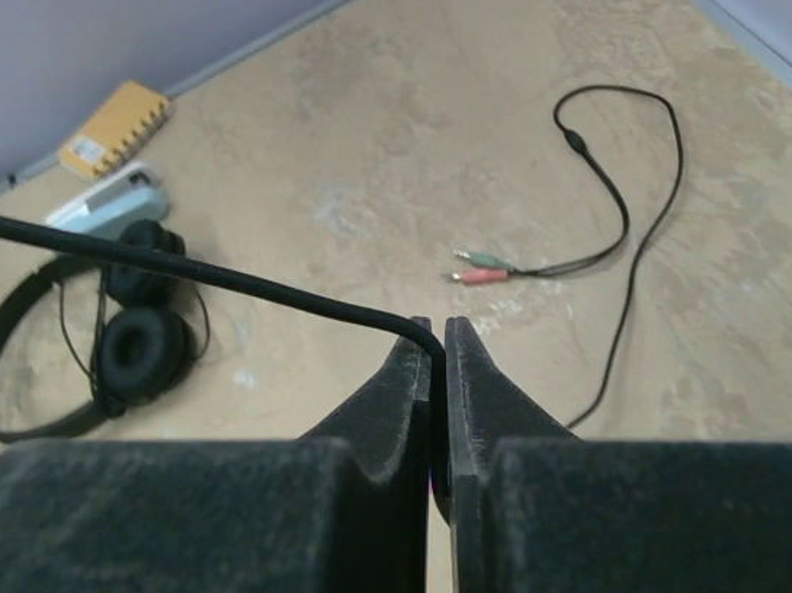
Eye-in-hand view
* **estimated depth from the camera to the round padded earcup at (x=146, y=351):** 44.9 centimeters
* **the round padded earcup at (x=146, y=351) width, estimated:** 7.1 centimeters
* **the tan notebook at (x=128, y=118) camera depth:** 61.4 centimeters
